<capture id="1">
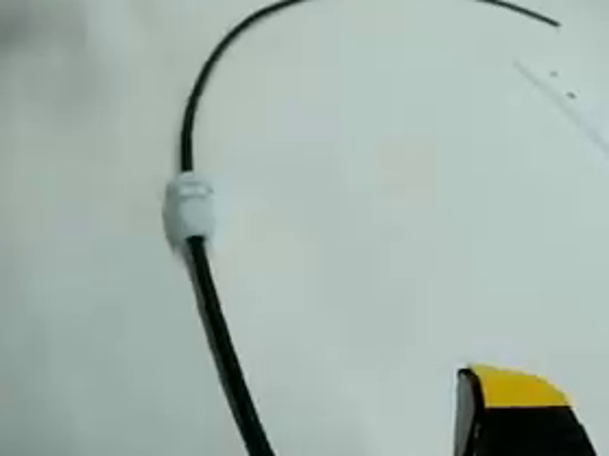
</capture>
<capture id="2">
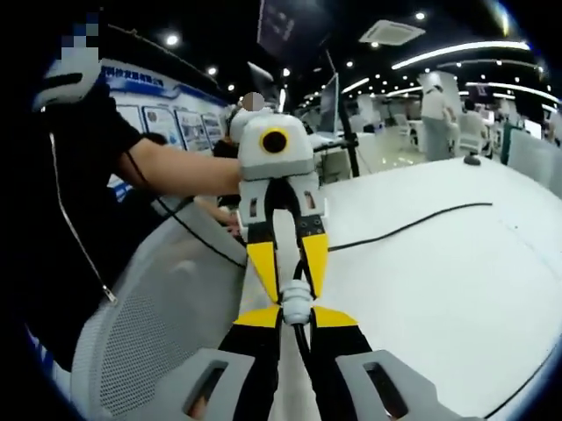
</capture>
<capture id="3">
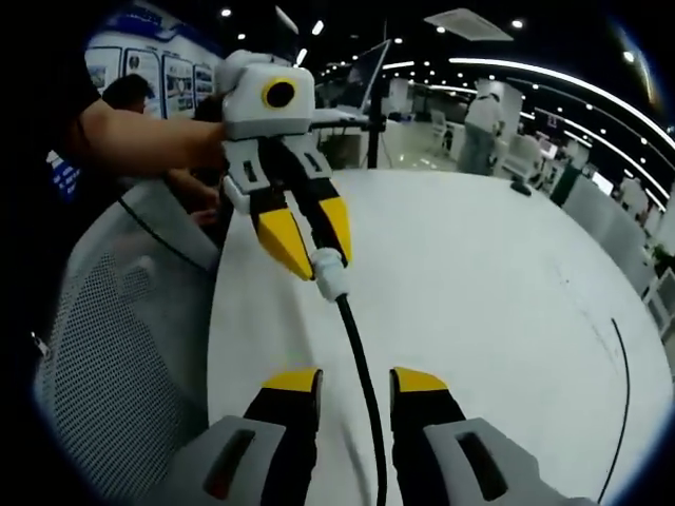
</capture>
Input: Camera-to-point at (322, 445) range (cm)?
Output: 13.6 cm.
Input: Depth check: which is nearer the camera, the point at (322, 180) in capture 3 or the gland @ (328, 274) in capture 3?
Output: The gland @ (328, 274) in capture 3.
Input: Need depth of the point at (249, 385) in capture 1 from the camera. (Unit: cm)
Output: 17.9 cm.
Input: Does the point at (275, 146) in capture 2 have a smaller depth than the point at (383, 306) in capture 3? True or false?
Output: True.
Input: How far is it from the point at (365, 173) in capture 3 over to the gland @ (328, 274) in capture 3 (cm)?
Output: 50.8 cm.
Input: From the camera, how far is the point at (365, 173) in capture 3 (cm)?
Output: 56.9 cm.
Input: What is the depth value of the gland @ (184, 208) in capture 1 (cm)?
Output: 20.9 cm.
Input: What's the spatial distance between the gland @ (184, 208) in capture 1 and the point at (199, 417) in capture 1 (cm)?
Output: 9.6 cm.
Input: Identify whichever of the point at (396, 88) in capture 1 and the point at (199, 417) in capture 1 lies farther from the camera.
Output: The point at (396, 88) in capture 1.
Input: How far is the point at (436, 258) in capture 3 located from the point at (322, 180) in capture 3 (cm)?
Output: 22.8 cm.
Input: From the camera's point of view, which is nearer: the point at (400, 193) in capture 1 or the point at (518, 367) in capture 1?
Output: The point at (518, 367) in capture 1.
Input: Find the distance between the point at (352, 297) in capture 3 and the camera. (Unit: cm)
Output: 25.9 cm.
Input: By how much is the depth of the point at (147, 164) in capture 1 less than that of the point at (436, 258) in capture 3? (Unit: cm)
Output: 8.7 cm.
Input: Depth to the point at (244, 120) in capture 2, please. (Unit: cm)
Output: 17.7 cm.
